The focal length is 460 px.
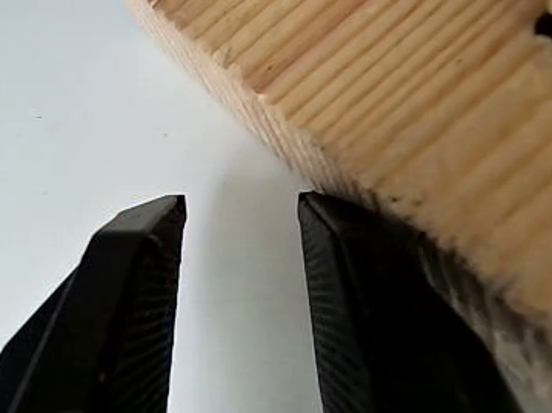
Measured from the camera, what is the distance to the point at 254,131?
4.56 inches

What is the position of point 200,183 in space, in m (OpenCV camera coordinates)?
(-0.019, -0.006, 0.118)

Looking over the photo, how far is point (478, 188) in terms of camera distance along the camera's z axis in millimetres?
72

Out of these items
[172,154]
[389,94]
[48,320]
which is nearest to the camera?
[48,320]

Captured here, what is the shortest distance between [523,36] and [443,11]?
0.57 inches

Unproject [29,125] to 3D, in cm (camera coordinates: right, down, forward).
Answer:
(-8.1, -2.7, 14.5)

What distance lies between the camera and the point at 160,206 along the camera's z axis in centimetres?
7.6

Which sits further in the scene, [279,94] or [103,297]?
[279,94]

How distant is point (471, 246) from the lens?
7.0cm

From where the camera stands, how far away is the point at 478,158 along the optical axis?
7.4 centimetres

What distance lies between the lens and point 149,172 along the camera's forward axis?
12.5cm

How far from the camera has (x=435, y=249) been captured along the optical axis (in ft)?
0.239

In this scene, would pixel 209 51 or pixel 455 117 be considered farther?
pixel 209 51

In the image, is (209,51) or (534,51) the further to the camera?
(209,51)

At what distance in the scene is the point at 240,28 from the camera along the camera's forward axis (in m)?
0.103

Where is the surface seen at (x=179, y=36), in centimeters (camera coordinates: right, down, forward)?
(-2.4, -4.3, 11.2)

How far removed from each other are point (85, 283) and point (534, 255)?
61 millimetres

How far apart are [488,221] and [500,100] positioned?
0.021m

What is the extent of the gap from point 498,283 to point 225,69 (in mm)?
66

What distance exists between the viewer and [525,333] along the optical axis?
6.9cm

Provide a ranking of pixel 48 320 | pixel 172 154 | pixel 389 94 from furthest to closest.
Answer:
pixel 172 154 > pixel 389 94 > pixel 48 320

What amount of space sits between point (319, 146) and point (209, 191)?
41 millimetres

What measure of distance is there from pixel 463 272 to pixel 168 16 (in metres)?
0.090
